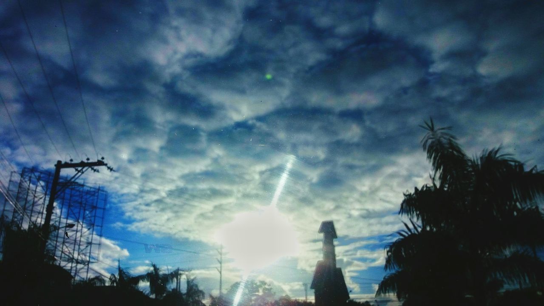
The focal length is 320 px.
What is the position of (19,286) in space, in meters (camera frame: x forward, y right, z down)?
(12.52, -9.90, 5.24)

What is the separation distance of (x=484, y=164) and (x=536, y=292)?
4.77 meters

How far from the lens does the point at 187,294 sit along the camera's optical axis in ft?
140

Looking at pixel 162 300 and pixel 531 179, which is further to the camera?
pixel 162 300

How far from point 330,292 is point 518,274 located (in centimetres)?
2547

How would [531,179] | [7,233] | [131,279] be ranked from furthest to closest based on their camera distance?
1. [131,279]
2. [7,233]
3. [531,179]

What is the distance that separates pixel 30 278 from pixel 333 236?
24.5m

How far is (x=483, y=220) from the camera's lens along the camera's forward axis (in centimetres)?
652

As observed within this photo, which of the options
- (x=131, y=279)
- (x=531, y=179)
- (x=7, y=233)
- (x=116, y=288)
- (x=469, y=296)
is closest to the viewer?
(x=531, y=179)

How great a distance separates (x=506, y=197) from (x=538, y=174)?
26.4 inches

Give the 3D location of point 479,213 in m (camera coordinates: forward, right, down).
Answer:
(6.61, 4.29, 1.25)

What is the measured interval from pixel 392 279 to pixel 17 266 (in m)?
13.7

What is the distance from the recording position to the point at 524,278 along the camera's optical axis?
6199mm

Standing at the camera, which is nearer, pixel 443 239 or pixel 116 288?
pixel 443 239

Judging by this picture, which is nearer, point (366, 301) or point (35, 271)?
point (35, 271)

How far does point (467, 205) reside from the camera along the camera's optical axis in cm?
691

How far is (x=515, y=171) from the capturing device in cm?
606

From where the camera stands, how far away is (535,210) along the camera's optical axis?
612 cm

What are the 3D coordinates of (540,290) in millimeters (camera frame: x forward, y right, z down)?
(6492, 5470, 2789)

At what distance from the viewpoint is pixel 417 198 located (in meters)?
7.60

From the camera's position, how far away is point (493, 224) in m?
6.31

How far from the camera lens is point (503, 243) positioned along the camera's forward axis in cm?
631

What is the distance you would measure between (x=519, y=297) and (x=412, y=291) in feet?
11.9
